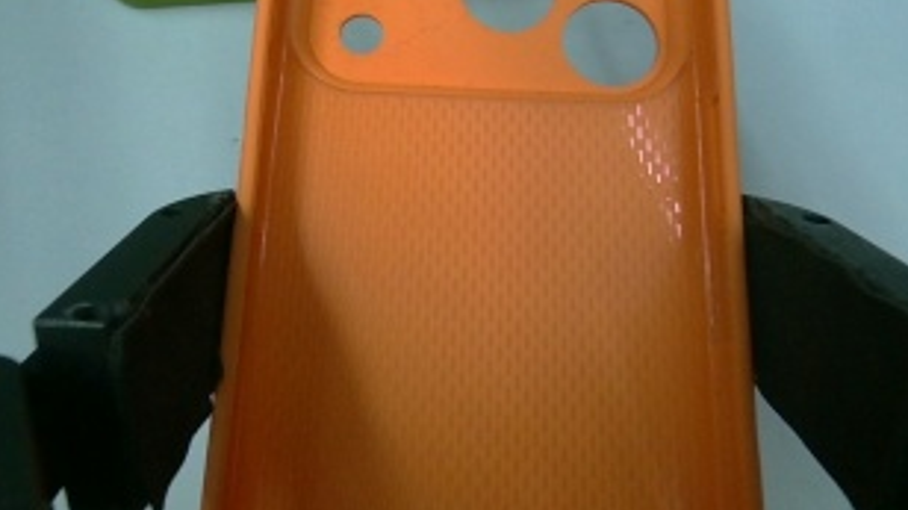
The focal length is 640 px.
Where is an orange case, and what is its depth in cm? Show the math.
Pixel: (490, 381)
Opposite edges: (242, 177), (734, 180)
Apparent size = sqrt((734 - 242)^2 + (180 - 177)^2) = 492 px
Physical size: about 6.5 cm
Depth = focal length * physical size / apparent size = 640 * 6.5 / 492 = 8.5 cm
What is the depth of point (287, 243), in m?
0.088
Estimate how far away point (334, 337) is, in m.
0.085
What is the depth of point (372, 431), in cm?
8.2
